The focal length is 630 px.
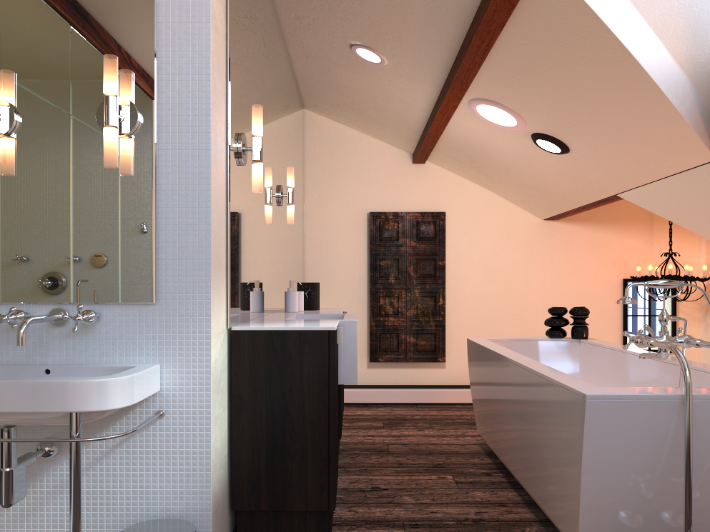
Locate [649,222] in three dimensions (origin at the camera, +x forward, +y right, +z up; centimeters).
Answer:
(545, 252, 37)

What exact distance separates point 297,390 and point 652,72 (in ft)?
6.08

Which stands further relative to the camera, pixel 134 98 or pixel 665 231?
pixel 665 231

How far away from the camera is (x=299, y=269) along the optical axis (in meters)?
5.00

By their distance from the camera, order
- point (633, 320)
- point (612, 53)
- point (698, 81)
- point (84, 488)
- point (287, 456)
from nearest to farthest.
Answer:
point (84, 488), point (287, 456), point (612, 53), point (698, 81), point (633, 320)

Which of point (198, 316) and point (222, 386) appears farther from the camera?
point (222, 386)

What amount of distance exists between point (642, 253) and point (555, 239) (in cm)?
75

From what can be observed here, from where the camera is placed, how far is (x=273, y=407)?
2.20 m

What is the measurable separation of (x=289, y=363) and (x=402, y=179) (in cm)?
350

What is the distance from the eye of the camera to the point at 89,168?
1958 mm

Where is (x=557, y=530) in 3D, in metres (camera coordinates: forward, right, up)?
(2.55, 0.82, -1.08)

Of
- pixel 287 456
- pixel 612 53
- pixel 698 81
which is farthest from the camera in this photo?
pixel 698 81

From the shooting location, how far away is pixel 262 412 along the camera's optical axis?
7.22 ft

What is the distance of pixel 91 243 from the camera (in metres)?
1.94

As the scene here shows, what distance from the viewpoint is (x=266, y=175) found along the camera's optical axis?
311cm

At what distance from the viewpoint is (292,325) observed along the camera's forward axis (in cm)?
229

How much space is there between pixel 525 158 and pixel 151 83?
282 centimetres

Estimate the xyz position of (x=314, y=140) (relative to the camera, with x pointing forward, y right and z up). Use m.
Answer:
(5.49, -0.35, 1.08)

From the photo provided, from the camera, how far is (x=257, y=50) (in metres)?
2.89

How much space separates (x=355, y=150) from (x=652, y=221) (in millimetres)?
2610

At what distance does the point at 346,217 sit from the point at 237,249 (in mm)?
3167

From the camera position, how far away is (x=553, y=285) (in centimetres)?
542
